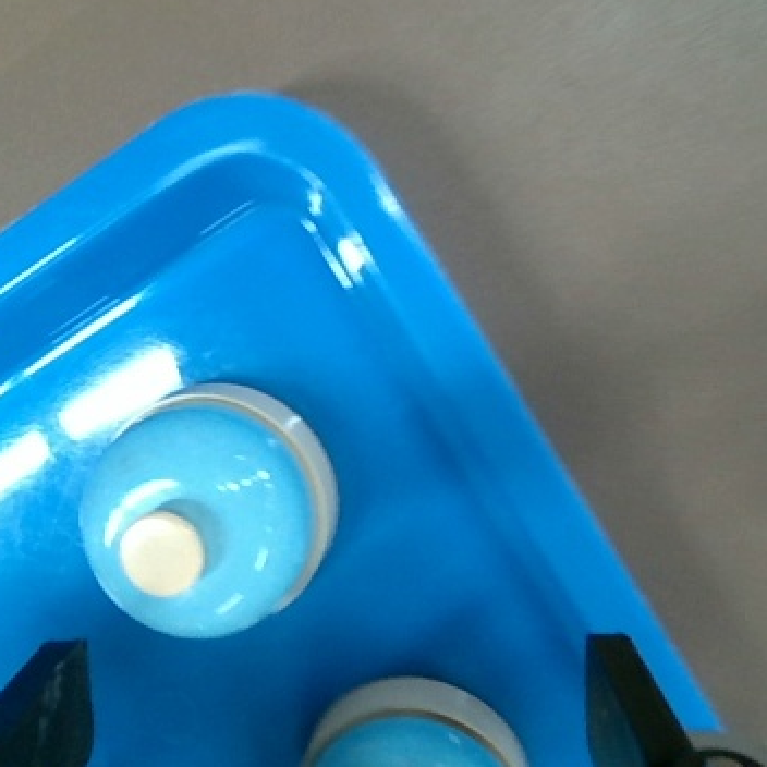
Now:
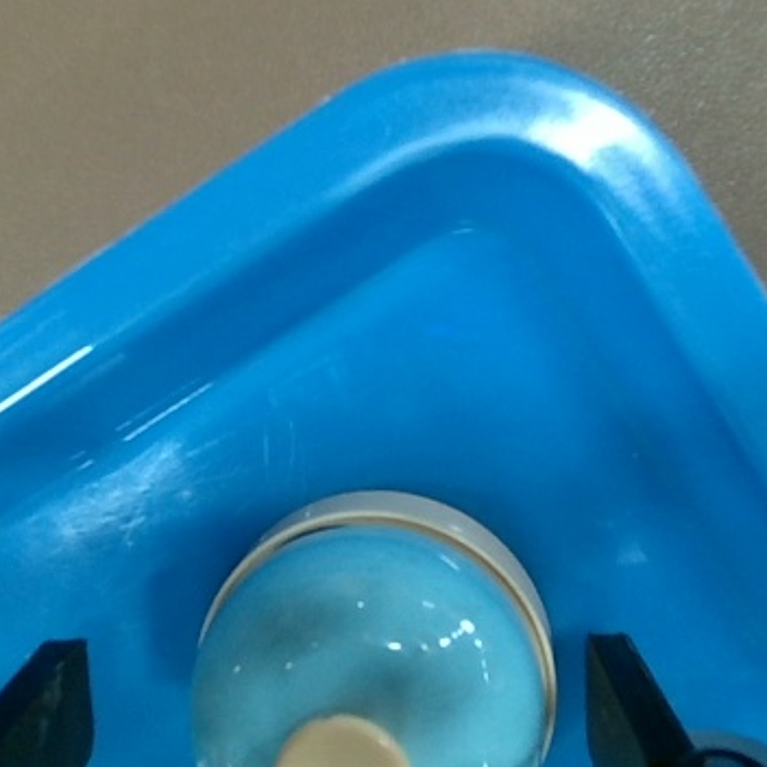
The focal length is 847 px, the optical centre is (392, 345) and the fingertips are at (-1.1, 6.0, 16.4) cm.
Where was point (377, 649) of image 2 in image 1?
[197, 481]
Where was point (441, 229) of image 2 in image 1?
[246, 208]
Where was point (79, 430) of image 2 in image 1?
[23, 332]
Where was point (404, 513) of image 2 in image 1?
[237, 400]
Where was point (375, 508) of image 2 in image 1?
[219, 393]
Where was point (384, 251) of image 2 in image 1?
[211, 220]
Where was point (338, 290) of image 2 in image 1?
[186, 246]
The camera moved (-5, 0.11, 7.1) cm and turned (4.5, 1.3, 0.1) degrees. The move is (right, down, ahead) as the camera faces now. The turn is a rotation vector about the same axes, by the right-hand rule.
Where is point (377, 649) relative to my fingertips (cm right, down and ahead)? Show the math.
Match in image 1: (197, 481)
Lens distortion: small
Without the rotation = (197, 481) rotated by (-4.5, -1.3, -0.1) degrees = (174, 552)
Shift in x = 174 - 377 = -203 px
Pixels from centre = 174 - 392 = -218 px
Depth = (focal length * move right - pixels from centre * move ahead) / shift = (847 * (-5) - (-218) * 7.1) / (-203) = (-4235 - (-1547.8)) / (-203) = -2687.2 / (-203) = 13.2 cm
Right of the camera = (x - centre x) * depth / focal length = (377 - 392) * 13.2 / 847 = -0.2 cm
Down from the camera = (y - centre y) * depth / focal length = (649 - 345) * 13.2 / 847 = 4.7 cm
Offset = (right, down, depth) - fingertips = (-0.2, 4.7, 13.2) - (-1.1, 6.0, 16.4) = (0.9, -1.3, -3.2) cm
Between the fingers? maybe
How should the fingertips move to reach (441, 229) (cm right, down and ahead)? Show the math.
Match in image 1: (246, 208)
Lens distortion: small
Without the rotation = (246, 208) rotated by (-4.5, -1.3, -0.1) degrees = (227, 275)
Shift in x = 227 - 441 = -214 px
Pixels from centre = 227 - 392 = -165 px
Depth = (focal length * move right - pixels from centre * move ahead) / shift = (847 * (-5) - (-165) * 7.1) / (-214) = (-4235 - (-1171.5)) / (-214) = -3063.5 / (-214) = 14.3 cm
Right of the camera = (x - centre x) * depth / focal length = (441 - 392) * 14.3 / 847 = 0.8 cm
Down from the camera = (y - centre y) * depth / focal length = (229 - 345) * 14.3 / 847 = -2.0 cm
Offset = (right, down, depth) - fingertips = (0.8, -2.0, 14.3) - (-1.1, 6.0, 16.4) = (1.9, -8.0, -2.1) cm
Between the fingers? no
